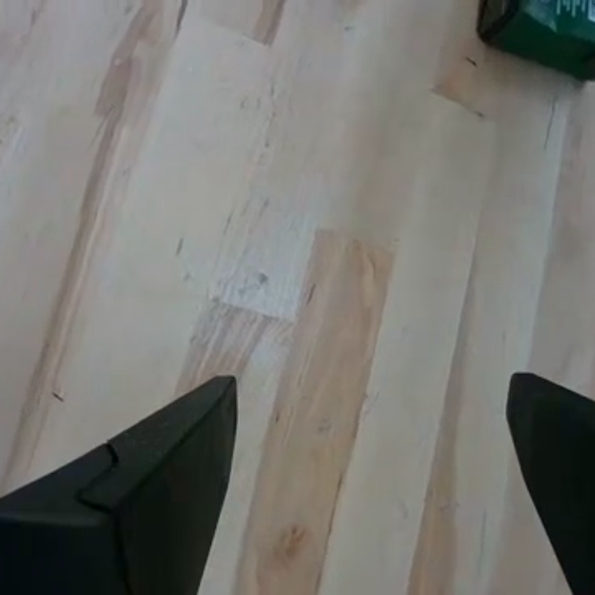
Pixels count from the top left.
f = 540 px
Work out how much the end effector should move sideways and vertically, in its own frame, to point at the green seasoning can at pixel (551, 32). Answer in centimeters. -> 11 centimeters to the right, 9 centimeters up
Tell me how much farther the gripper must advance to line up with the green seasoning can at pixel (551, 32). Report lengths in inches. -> 9 inches
